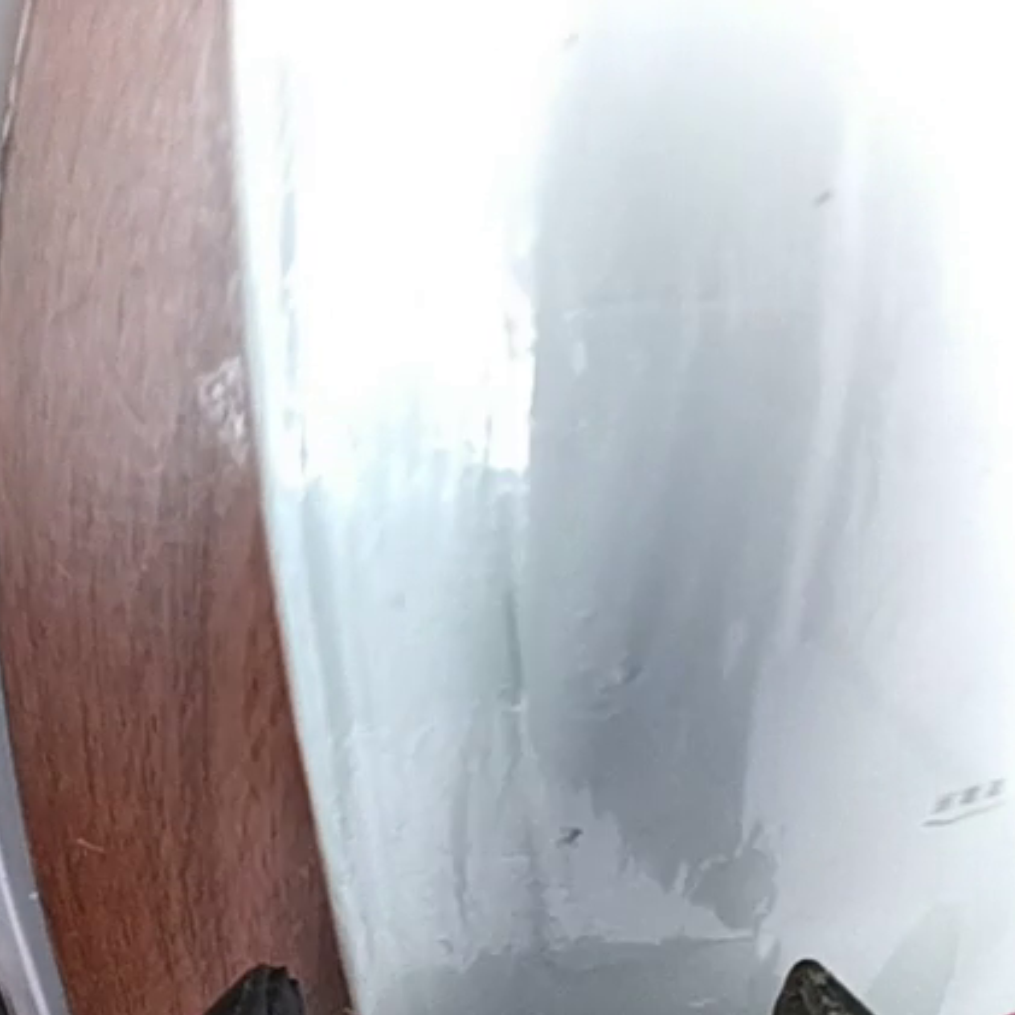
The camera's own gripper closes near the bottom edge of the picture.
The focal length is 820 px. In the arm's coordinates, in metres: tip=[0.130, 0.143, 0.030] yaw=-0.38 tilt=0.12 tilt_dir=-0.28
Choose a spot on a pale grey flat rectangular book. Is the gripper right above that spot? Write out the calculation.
Pale grey flat rectangular book: pixel (755, 483)
Spot straight below the gripper: (529, 970)
Error right in the picture ≈ 0.023 m
Error up in the picture ≈ 0.063 m
Picture right, in the arm's axes = (cos(yaw), sin(yaw)) = (cos(-0.38), sin(-0.38)) = (0.929, -0.371)
Picture up, in the arm's axes = (-sin(yaw), cos(yaw)) = (0.371, 0.929)
Move = error right · picture right + error up · picture up = 0.023 · (0.929, -0.371) + 0.063 · (0.371, 0.929) = (0.045, 0.050) m
New position = tip + move = (0.130, 0.143) + (0.045, 0.050) = (0.175, 0.193) m
Length of the move = √(0.045² + 0.050²) = 0.067 m
Lined up (within 0.02 m)? 0.067 ≥ 0.02, so no
